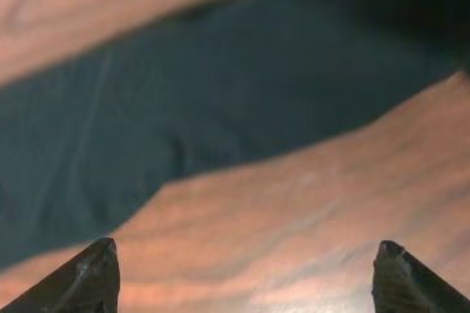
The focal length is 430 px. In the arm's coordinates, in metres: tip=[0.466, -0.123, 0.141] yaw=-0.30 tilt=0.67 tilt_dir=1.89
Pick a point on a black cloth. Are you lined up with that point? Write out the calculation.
Black cloth: at (272, 68)
Where the gripper would land, going straight down: (364, 209)
Gap right in the image: about -0.052 m
Gap up in the image: about 0.081 m
Image right, in the arm's axes = (cos(yaw), sin(yaw)) = (cos(-0.30), sin(-0.30)) = (0.955, -0.296)
Image up, in the arm's axes = (-sin(yaw), cos(yaw)) = (0.296, 0.955)
Move = gap right * image right + gap up * image up = -0.052 * (0.955, -0.296) + 0.081 * (0.296, 0.955) = (-0.026, 0.093) m
New position = tip + move = (0.466, -0.123) + (-0.026, 0.093) = (0.440, -0.030) m
Length of the move = sqrt((-0.026)^2 + 0.093^2) = 0.097 m
Lined up (within 0.02 m)? 0.097 >= 0.02, so no
